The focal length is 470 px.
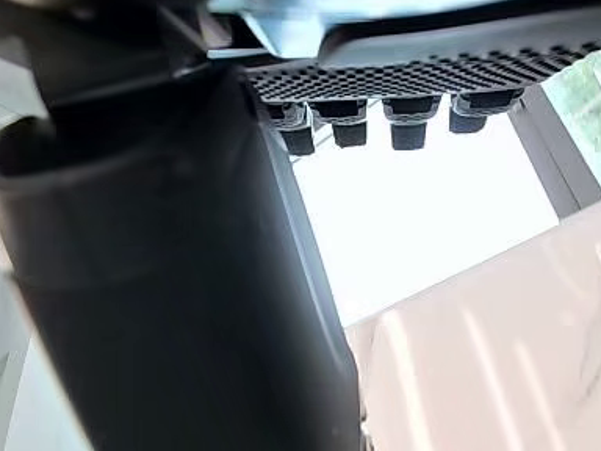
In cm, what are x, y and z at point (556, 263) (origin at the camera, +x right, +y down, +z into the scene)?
(51.2, 7.7, 88.2)

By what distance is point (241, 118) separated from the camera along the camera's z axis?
0.06 meters

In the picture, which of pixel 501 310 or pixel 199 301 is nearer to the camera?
pixel 199 301

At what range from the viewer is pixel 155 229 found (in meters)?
0.05

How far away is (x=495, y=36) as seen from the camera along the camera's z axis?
0.198ft

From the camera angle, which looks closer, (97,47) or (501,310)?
(97,47)

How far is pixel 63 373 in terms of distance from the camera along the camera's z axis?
58 millimetres

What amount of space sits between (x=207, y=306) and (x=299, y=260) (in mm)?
15

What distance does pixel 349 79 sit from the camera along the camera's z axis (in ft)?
0.28

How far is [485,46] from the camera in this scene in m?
0.06

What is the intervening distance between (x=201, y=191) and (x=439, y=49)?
0.04 m

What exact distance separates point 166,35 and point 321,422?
53 mm

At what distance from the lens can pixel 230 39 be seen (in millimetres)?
64

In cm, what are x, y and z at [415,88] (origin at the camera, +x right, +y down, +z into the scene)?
(2.3, -2.7, 9.1)

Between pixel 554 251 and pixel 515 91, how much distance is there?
3.035 ft

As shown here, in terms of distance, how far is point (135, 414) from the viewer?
0.06 meters

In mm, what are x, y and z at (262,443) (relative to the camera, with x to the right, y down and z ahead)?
(-5, 28, 62)

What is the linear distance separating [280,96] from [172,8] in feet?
0.15

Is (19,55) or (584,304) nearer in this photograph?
(19,55)

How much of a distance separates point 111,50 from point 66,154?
0.48 inches

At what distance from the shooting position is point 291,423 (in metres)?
0.06
